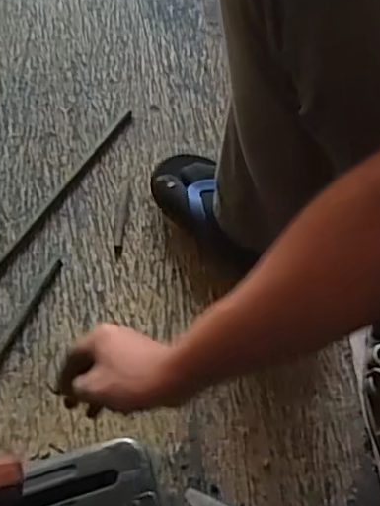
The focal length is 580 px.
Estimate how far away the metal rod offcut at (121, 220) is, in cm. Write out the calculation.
Edges: (129, 181), (115, 256)
Actual size ≈ 9.9 cm
Apparent size = √((129 - 115)² + (256 - 181)²) = 76 px
Distance from the camera = focal length · actual size / apparent size = 580 · 9.9 / 76 = 75.6 cm
